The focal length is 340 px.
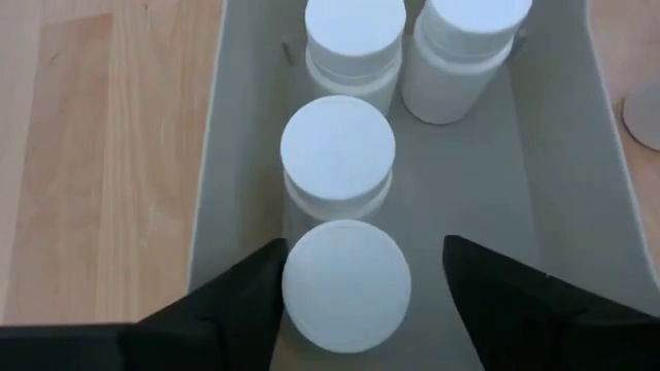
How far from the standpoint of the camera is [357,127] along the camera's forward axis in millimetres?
100

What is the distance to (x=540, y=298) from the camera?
0.063 meters

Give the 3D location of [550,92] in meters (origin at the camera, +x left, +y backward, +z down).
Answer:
(-0.099, -0.151, -0.044)

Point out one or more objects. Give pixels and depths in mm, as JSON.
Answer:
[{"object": "bottle", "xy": [345, 277], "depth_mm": 84}]

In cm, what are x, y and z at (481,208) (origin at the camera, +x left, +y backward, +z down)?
(-7.2, -16.2, 1.0)

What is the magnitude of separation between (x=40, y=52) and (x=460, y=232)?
0.909 feet

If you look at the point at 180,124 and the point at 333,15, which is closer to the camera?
the point at 333,15

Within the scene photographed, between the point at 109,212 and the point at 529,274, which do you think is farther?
the point at 109,212

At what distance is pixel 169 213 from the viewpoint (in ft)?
0.573

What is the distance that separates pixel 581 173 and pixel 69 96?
27.4 cm

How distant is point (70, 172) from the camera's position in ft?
0.610

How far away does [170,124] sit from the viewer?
19.1 centimetres

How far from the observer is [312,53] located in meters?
0.121

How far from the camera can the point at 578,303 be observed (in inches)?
2.39

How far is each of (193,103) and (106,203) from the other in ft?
0.237

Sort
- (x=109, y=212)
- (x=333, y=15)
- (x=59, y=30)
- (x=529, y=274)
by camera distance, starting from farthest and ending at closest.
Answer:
(x=59, y=30) → (x=109, y=212) → (x=333, y=15) → (x=529, y=274)

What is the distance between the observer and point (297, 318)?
83mm

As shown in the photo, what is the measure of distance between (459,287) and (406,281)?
0.067 feet
